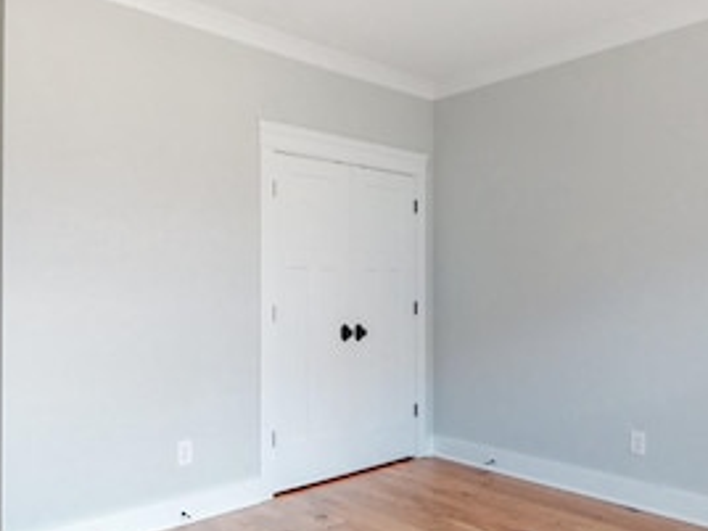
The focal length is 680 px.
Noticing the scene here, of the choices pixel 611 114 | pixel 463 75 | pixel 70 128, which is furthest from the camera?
pixel 463 75

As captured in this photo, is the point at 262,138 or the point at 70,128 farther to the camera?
the point at 262,138

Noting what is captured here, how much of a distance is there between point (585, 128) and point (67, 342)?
111 inches

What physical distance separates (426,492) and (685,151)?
225 cm

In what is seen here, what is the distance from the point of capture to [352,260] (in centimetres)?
418

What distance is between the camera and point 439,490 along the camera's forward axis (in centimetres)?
377

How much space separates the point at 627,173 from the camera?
11.5 ft

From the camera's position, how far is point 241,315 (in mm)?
3590

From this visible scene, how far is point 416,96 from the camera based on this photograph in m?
4.49

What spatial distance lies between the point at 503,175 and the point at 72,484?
286 cm

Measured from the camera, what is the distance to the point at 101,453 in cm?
306

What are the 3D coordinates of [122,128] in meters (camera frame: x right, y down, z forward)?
(-1.04, -0.62, 3.16)

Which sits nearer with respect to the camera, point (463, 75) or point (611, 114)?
point (611, 114)

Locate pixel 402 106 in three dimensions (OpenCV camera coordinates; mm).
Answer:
(330, -1023, 4420)

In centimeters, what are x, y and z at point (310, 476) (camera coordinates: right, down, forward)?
(-24, 122, 389)

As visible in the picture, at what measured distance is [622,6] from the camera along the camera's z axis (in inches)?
130

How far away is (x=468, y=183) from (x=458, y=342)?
103cm

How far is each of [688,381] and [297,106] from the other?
2520 mm

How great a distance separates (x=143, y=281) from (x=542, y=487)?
2431 mm

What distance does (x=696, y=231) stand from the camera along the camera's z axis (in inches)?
126

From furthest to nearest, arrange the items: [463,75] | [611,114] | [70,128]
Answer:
[463,75] → [611,114] → [70,128]

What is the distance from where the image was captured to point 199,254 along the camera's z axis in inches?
135
